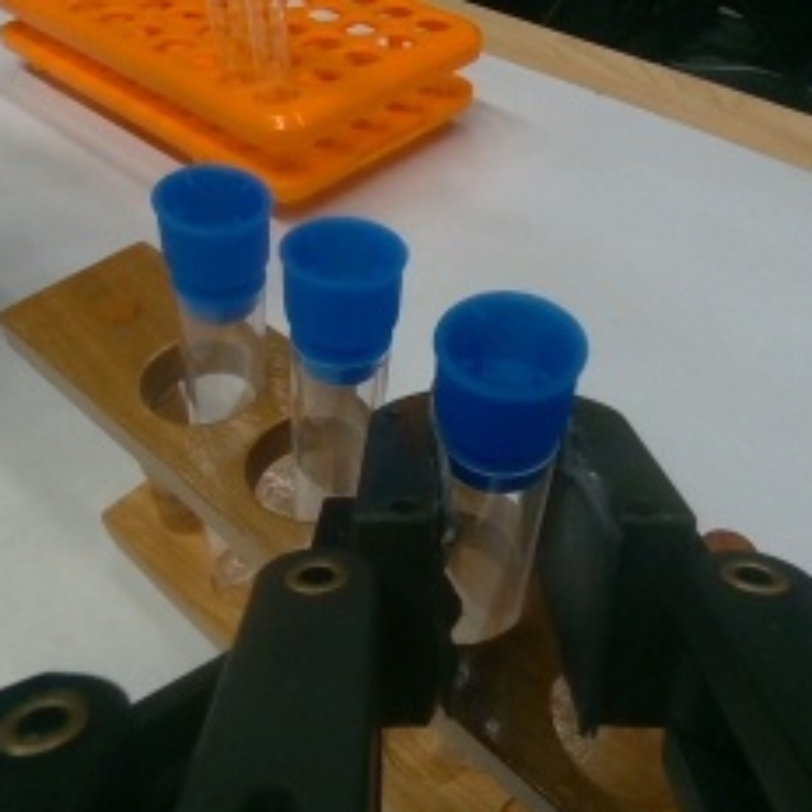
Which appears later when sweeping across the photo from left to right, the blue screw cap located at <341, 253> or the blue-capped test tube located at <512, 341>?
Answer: the blue-capped test tube
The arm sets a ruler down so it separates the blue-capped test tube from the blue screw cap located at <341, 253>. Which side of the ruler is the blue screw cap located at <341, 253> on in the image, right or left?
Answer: left
